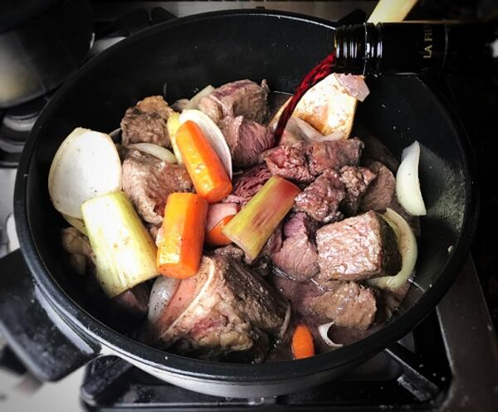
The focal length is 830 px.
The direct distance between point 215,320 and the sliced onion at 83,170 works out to 14.0 cm.
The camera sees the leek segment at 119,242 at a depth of 51.2 cm.
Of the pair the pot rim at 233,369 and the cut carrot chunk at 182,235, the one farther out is the cut carrot chunk.
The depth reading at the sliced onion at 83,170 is 54.9 cm.
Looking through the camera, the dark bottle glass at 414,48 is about 46.1 cm away.
